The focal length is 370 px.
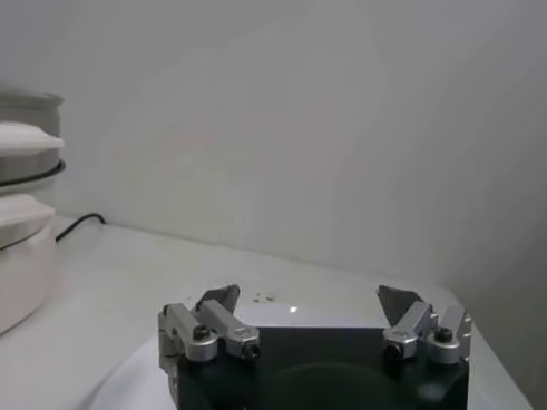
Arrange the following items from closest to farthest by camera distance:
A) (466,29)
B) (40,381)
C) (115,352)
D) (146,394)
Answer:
1. (146,394)
2. (40,381)
3. (115,352)
4. (466,29)

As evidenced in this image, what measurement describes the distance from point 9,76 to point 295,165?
0.526m

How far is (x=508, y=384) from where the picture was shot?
1.225 feet

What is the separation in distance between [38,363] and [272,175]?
0.401 meters

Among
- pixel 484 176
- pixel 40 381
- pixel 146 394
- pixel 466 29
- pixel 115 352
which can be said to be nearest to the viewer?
pixel 146 394

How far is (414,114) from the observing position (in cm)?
55.6

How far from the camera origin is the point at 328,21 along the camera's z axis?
54.8cm

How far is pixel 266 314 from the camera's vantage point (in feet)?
1.461

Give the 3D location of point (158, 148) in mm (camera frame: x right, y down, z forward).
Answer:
(-197, -97, 639)

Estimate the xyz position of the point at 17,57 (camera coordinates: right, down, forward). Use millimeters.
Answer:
(-440, -254, 649)

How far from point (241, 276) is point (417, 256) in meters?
0.299

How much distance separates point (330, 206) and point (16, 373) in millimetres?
453

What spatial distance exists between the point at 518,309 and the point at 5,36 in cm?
99.6

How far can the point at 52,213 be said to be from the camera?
32.4 centimetres

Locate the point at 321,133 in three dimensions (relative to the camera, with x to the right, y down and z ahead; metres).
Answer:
(0.078, -0.116, 0.587)

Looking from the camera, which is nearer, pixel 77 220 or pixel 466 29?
pixel 466 29

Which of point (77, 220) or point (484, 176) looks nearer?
point (484, 176)

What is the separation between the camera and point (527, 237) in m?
0.569

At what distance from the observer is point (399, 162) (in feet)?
1.890

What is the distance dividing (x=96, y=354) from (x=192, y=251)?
10.88 inches

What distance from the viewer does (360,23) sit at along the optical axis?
54.1cm

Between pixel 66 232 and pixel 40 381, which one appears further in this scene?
pixel 66 232

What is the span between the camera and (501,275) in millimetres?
590
